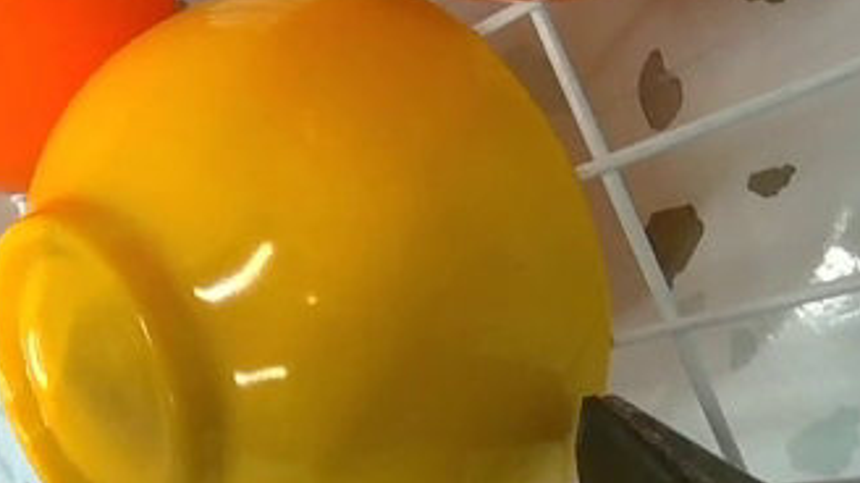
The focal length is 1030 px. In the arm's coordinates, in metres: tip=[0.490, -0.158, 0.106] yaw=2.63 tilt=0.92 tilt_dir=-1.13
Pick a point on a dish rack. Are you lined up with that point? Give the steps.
Dish rack: at (858, 135)
Spot straight below the gripper: (280, 410)
Gap right in the image ≈ 0.042 m
Gap up in the image ≈ 0.034 m
Image right, in the arm's axes = (cos(yaw), sin(yaw)) = (cos(2.63), sin(2.63)) = (-0.872, 0.490)
Image up, in the arm's axes = (-sin(yaw), cos(yaw)) = (-0.490, -0.872)
Move = gap right × image right + gap up × image up = 0.042 × (-0.872, 0.490) + 0.034 × (-0.490, -0.872) = (-0.053, -0.009) m
Target = tip + move = (0.490, -0.158) + (-0.053, -0.009) = (0.437, -0.167) m
Length of the move = √((-0.053)² + (-0.009)²) = 0.054 m
Lined up (within 0.02 m)? 0.054 ≥ 0.02, so no
